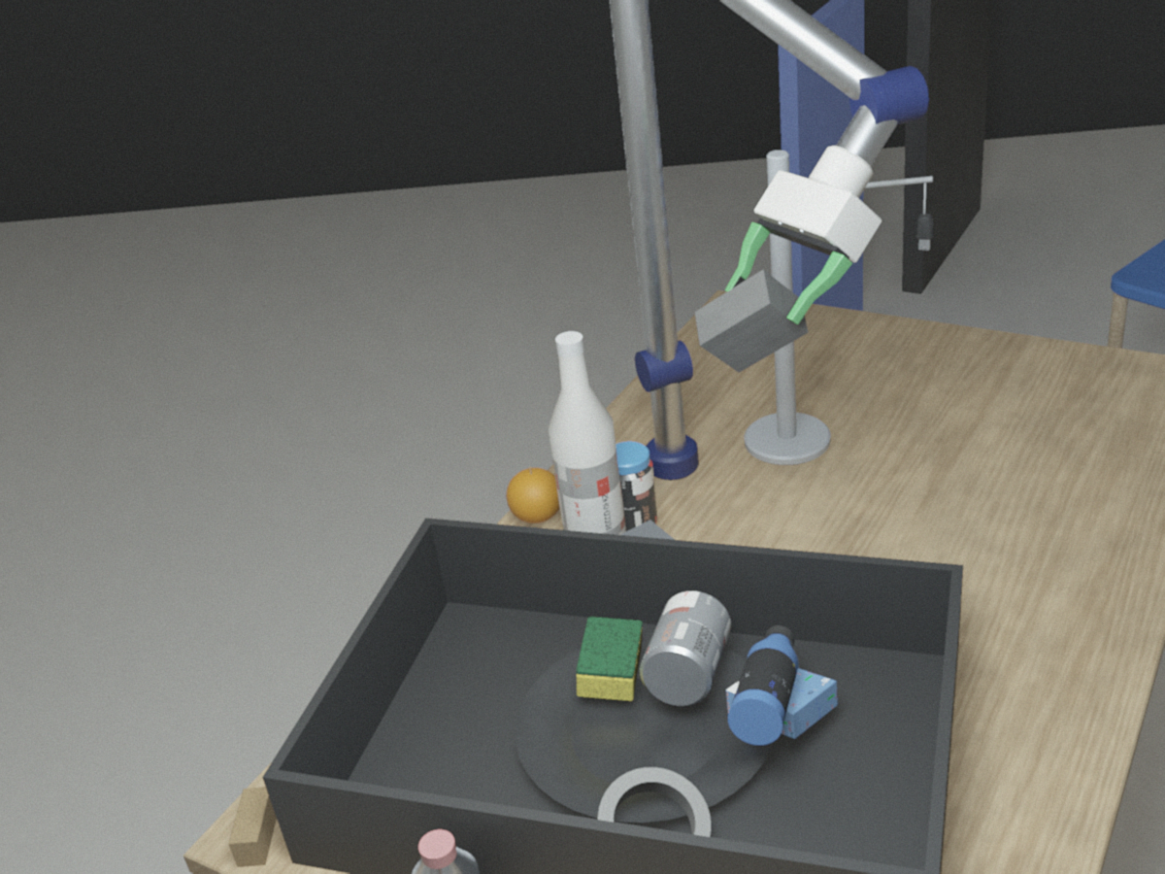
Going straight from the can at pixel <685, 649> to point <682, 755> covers 0.11m.
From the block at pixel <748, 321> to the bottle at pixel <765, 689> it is 0.36m.
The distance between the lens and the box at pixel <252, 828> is 1.26m.
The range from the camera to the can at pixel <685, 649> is 1.30m.
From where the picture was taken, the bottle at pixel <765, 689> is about 1.22m away.
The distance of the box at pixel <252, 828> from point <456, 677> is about 0.29m.
